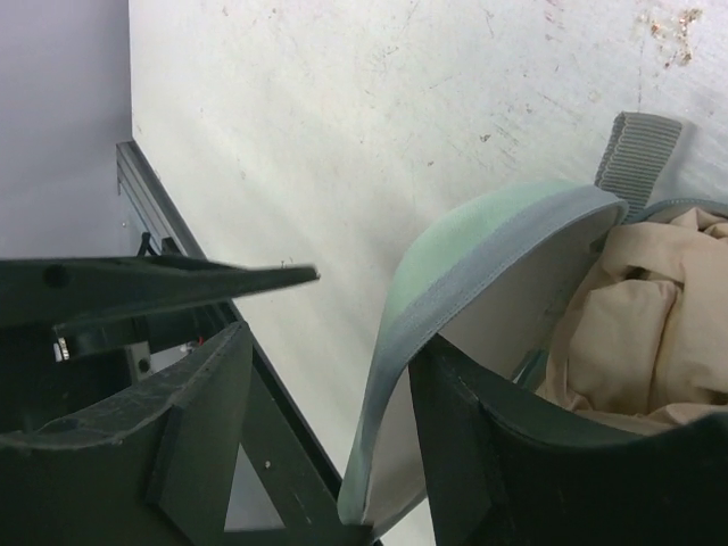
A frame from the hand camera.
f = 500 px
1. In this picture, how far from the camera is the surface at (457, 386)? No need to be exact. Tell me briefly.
Depth: 95 mm.
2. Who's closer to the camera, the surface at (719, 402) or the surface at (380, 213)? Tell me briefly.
I'd say the surface at (719, 402).
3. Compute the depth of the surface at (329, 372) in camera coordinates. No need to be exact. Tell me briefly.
It's about 365 mm away.
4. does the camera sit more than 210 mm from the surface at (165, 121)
yes
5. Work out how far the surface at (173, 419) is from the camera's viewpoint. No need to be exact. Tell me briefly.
Maybe 77 mm.
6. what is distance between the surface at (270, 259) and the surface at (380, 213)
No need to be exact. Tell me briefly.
Straight line: 148 mm.
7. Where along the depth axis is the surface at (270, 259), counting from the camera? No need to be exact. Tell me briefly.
The camera is 395 mm from the surface at (270, 259).
